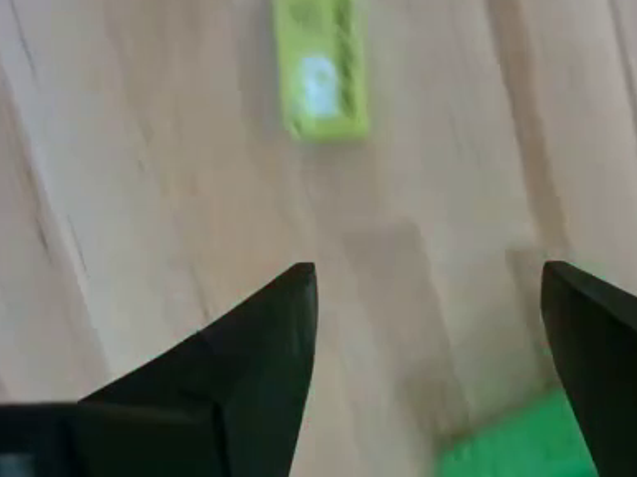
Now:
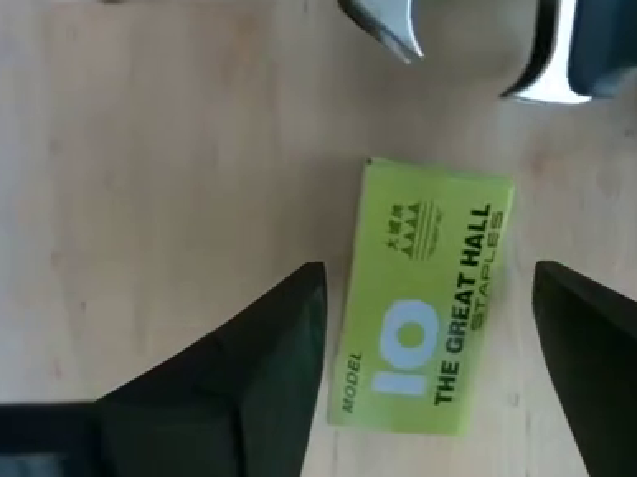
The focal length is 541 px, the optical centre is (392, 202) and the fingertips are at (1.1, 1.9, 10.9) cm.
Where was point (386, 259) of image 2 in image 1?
[295, 34]
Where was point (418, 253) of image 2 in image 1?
[312, 29]
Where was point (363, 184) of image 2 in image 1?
[275, 0]
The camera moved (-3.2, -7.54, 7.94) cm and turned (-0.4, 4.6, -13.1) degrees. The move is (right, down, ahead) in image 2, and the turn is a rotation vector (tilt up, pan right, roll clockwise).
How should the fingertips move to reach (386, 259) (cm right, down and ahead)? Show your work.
In image 1: (295, 34)
Lens distortion: small
Corrected for the turn = (295, 34) rotated by (0.4, -4.6, 13.1) degrees = (292, 4)
Shift in y = 4 - 259 = -255 px
Pixels from centre = 4 - 202 = -198 px
Depth = (focal length * move down - pixels from centre * move ahead) / shift = (541 * (-7.54) - (-198) * 7.94) / (-255) = (-4079.14 - (-1572.12)) / (-255) = -2507.02 / (-255) = 9.8 cm
Right of the camera = (x - centre x) * depth / focal length = (386 - 392) * 9.8 / 541 = -0.1 cm
Down from the camera = (y - centre y) * depth / focal length = (259 - 202) * 9.8 / 541 = 1.0 cm
From the fingertips = (right, down, depth) - fingertips = (-0.1, 1.0, 9.8) - (1.1, 1.9, 10.9) = (-1.2, -0.9, -1.1) cm
Between the fingers? maybe
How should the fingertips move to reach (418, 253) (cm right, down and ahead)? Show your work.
In image 1: (312, 29)
Lens distortion: small
Corrected for the turn = (312, 29) rotated by (0.4, -4.6, 13.1) degrees = (310, 4)
Shift in y = 4 - 253 = -249 px
Pixels from centre = 4 - 202 = -198 px
Depth = (focal length * move down - pixels from centre * move ahead) / shift = (541 * (-7.54) - (-198) * 7.94) / (-249) = (-4079.14 - (-1572.12)) / (-249) = -2507.02 / (-249) = 10.1 cm
Right of the camera = (x - centre x) * depth / focal length = (418 - 392) * 10.1 / 541 = 0.5 cm
Down from the camera = (y - centre y) * depth / focal length = (253 - 202) * 10.1 / 541 = 1.0 cm
From the fingertips = (right, down, depth) - fingertips = (0.5, 1.0, 10.1) - (1.1, 1.9, 10.9) = (-0.6, -0.9, -0.8) cm
Between the fingers? maybe
